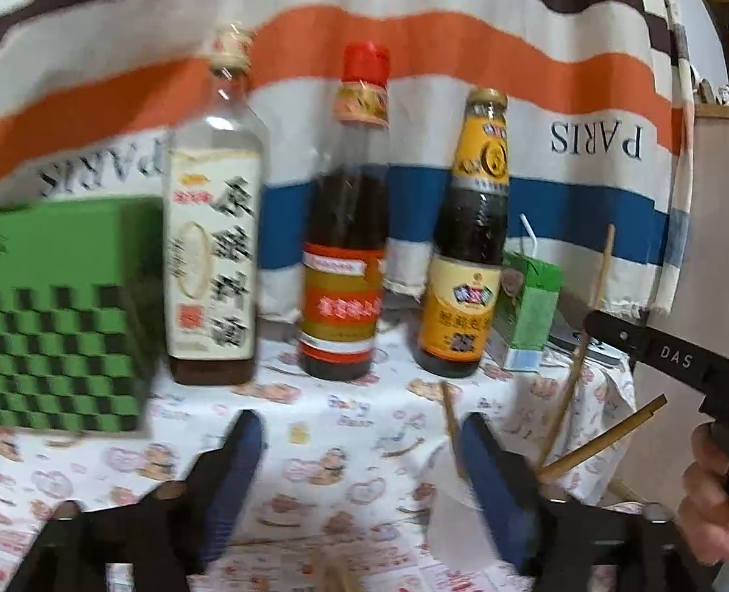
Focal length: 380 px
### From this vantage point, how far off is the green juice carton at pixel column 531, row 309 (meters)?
Looks like 0.322 m.

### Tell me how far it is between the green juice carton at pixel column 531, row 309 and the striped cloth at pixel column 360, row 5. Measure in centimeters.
31.4 cm or so.

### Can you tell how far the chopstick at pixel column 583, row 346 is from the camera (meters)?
The depth is 0.241 m.

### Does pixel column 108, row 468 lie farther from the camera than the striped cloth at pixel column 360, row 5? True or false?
false

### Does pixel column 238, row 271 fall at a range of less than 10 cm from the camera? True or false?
false

